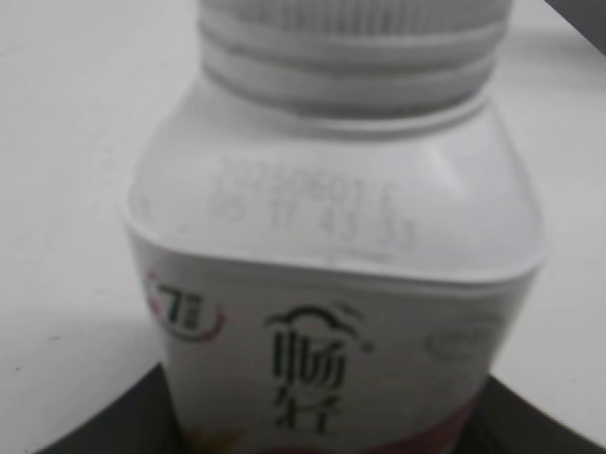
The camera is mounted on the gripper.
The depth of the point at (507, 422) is 2.9 inches.
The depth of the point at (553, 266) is 6.9 inches.
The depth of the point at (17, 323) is 5.6 inches.
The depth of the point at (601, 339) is 5.8 inches.
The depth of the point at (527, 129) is 10.4 inches.
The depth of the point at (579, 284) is 6.6 inches.
